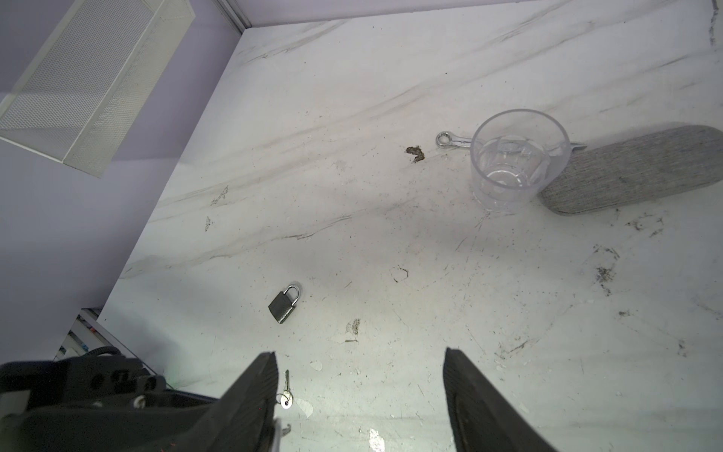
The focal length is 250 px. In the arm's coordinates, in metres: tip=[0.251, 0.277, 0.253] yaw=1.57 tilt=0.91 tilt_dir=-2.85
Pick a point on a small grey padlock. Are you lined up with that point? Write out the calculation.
Small grey padlock: at (282, 305)
Going straight down, the gripper lands at: (425, 339)
Offset right in the image ~ -0.193 m
Offset up in the image ~ 0.043 m
Image right, in the arm's axes = (cos(yaw), sin(yaw)) = (cos(1.57), sin(1.57)) = (0.001, 1.000)
Image up, in the arm's axes = (-sin(yaw), cos(yaw)) = (-1.000, 0.001)
Move = offset right * image right + offset up * image up = -0.193 * (0.001, 1.000) + 0.043 * (-1.000, 0.001) = (-0.043, -0.193) m
New position = tip + move = (0.251, 0.277) + (-0.043, -0.193) = (0.208, 0.084) m
Length of the move = sqrt((-0.043)**2 + (-0.193)**2) = 0.198 m
Lined up (within 0.02 m)? 0.198 >= 0.02, so no
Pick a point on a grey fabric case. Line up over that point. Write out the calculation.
Grey fabric case: at (649, 176)
Going straight down, the gripper lands at: (425, 339)
Offset right in the image ~ 0.234 m
Offset up in the image ~ 0.138 m
Image right, in the arm's axes = (cos(yaw), sin(yaw)) = (cos(1.57), sin(1.57)) = (0.001, 1.000)
Image up, in the arm's axes = (-sin(yaw), cos(yaw)) = (-1.000, 0.001)
Move = offset right * image right + offset up * image up = 0.234 * (0.001, 1.000) + 0.138 * (-1.000, 0.001) = (-0.138, 0.234) m
New position = tip + move = (0.251, 0.277) + (-0.138, 0.234) = (0.113, 0.511) m
Length of the move = sqrt((-0.138)**2 + 0.234**2) = 0.272 m
Lined up before the move (within 0.02 m)? 0.272 >= 0.02, so no
